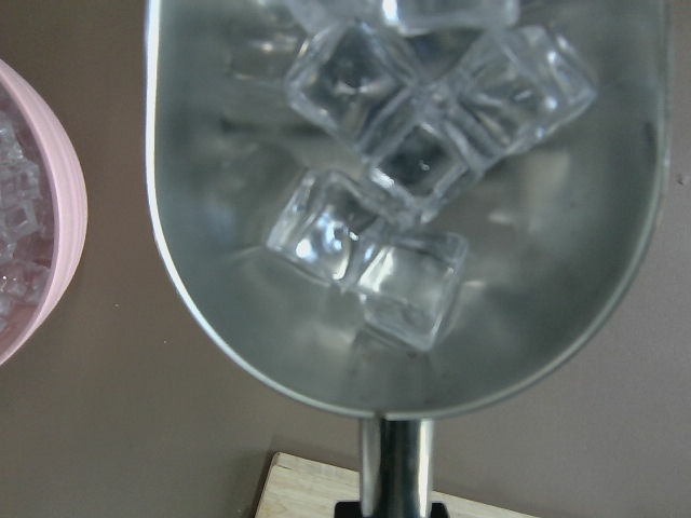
distance camera point x=473, y=213
1) 10.9 cm
2) 5.2 cm
1) 10.9 cm
Estimate how far from the lens point x=408, y=351 is.
1) 10.4 cm
2) 18.8 cm
1) 10.4 cm
Find the depth of point x=119, y=343.
1) 57.7 cm
2) 35.0 cm
2) 35.0 cm
